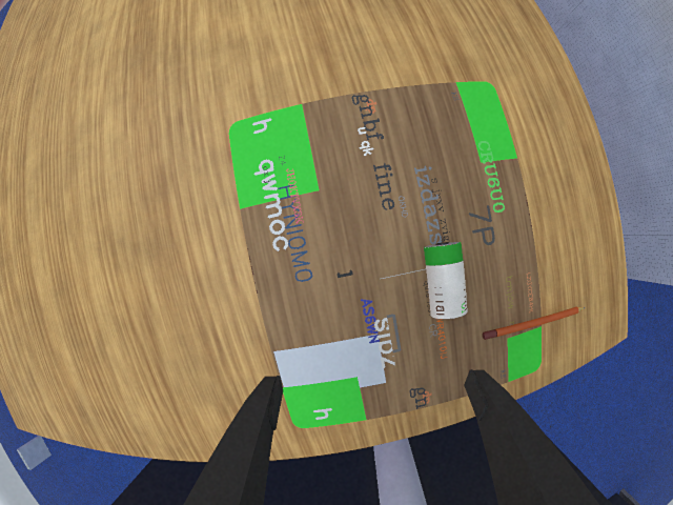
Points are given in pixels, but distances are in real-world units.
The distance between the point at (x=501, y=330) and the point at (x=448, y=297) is 84 mm.
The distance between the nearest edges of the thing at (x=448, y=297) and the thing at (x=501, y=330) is 39 mm.
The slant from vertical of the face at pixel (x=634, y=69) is 0 deg.
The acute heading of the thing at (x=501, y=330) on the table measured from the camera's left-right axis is 8 deg.
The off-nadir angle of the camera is 3 deg.
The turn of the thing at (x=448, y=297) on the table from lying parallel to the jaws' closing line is 82 deg.
